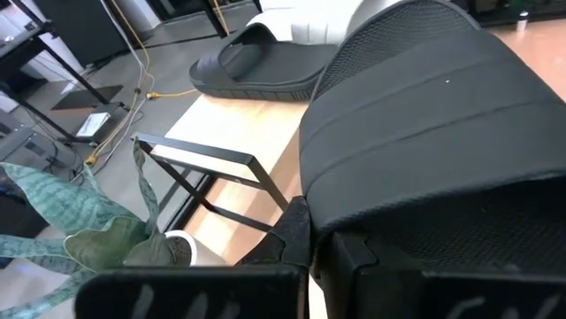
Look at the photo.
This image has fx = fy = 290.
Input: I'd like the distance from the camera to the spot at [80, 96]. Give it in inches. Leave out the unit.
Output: 129.8
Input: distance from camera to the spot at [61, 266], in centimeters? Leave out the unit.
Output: 25.6
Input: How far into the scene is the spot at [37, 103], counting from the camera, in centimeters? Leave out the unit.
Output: 346.0
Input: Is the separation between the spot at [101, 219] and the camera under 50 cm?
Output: yep
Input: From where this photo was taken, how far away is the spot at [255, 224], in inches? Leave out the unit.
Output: 16.8
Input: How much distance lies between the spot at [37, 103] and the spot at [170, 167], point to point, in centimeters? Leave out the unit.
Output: 425.6
